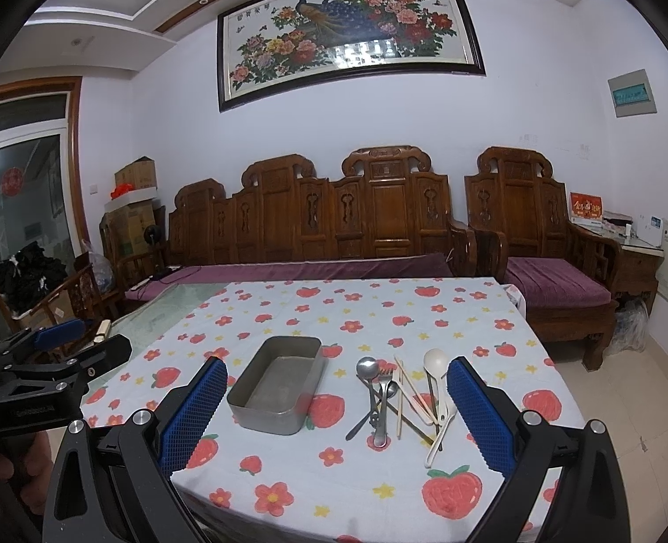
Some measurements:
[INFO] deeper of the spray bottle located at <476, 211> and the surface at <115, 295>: not in view
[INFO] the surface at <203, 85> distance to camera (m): 1.6
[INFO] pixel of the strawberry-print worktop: <295, 481>
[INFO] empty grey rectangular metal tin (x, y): <278, 391>
